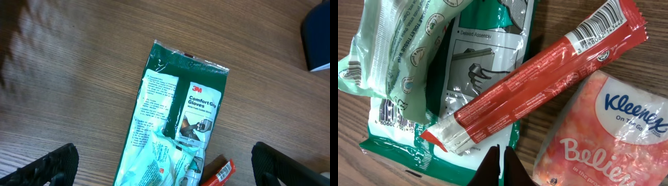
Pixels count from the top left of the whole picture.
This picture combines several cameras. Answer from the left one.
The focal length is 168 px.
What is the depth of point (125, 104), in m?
0.256
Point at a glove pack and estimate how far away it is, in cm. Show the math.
Location: (180, 103)
Opposite edges: (133, 112), (210, 132)
Apparent size = √((210 − 133)² + (132 − 112)²) = 80 px
Physical size ≈ 12.3 cm
Distance from the camera = focal length × physical size ÷ apparent size = 168 × 12.3 ÷ 80 = 25.8 cm
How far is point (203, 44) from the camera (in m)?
0.289
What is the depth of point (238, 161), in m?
0.285
